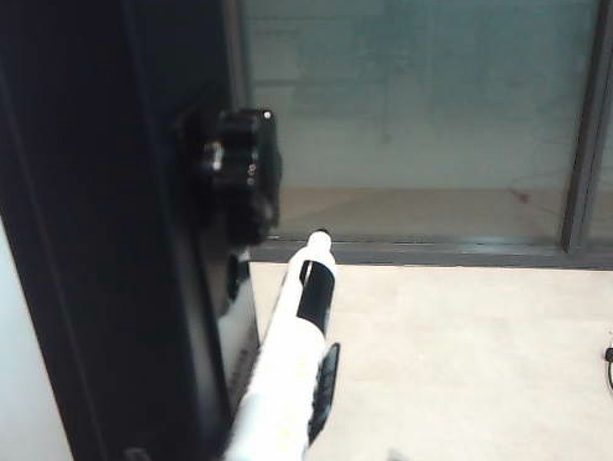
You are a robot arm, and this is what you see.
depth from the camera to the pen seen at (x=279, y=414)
approximately 10.6 cm

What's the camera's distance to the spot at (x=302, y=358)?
approximately 11.9 cm

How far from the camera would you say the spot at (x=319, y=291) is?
approximately 14.2 cm

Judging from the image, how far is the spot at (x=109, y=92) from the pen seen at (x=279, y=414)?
approximately 6.4 cm

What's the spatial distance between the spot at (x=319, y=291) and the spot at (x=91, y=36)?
approximately 8.5 cm

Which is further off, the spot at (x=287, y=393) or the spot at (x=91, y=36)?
the spot at (x=287, y=393)

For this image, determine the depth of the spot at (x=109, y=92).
approximately 7.6 cm

